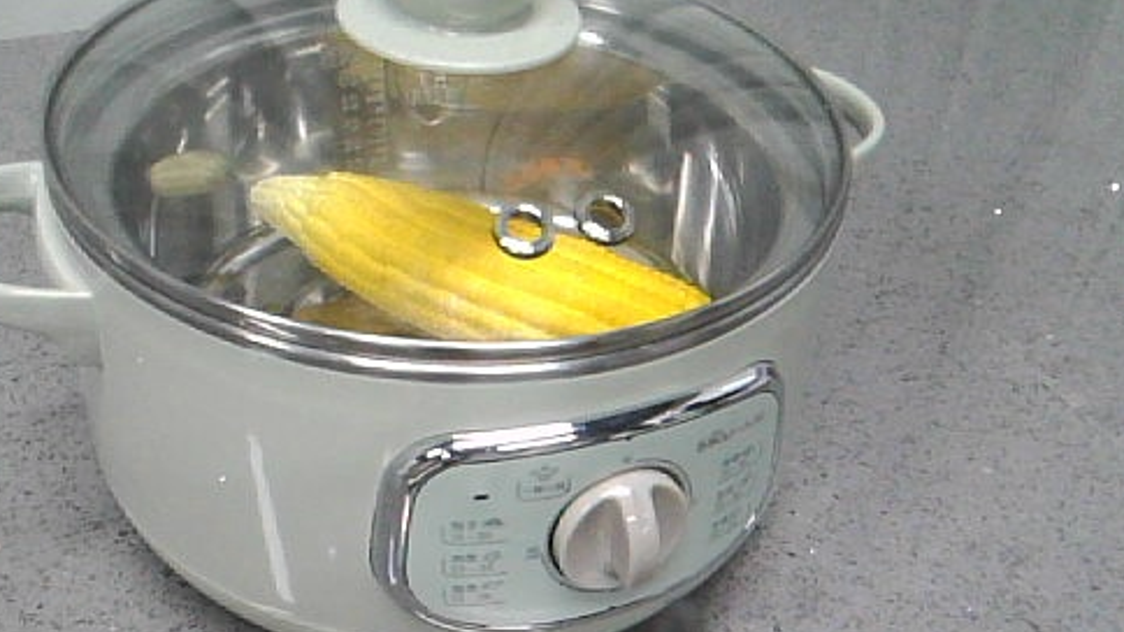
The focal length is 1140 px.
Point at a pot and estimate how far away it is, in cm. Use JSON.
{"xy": [391, 493], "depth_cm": 28.3}
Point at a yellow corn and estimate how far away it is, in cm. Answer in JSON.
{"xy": [412, 249], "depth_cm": 37.8}
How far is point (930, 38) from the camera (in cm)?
73.3
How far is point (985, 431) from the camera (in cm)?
46.4
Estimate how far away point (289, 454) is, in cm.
28.6
